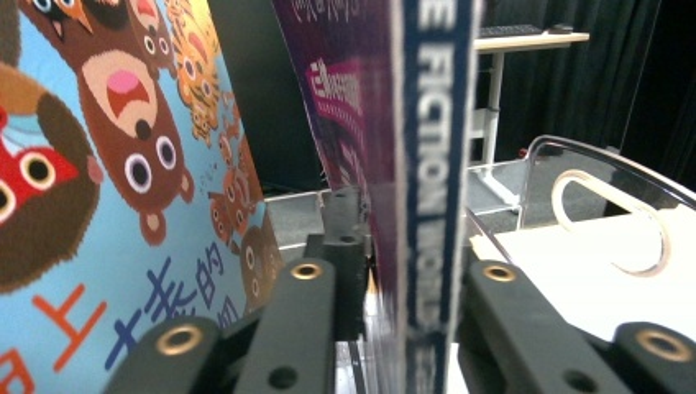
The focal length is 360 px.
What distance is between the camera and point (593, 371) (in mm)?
50

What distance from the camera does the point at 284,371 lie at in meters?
0.051

